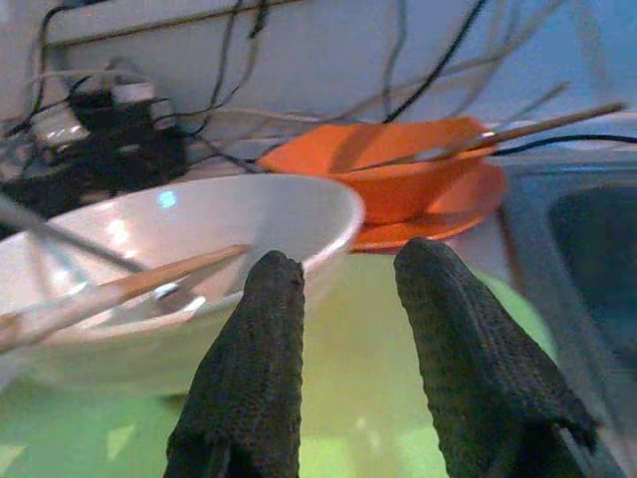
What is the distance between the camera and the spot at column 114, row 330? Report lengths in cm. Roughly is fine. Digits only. 10
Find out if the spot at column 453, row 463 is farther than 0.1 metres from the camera no
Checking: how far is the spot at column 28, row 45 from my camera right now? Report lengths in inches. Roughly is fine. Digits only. 23
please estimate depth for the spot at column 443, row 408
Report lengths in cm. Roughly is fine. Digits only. 7
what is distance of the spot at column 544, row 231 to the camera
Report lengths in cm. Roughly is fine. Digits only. 29
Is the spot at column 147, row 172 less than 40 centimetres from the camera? no
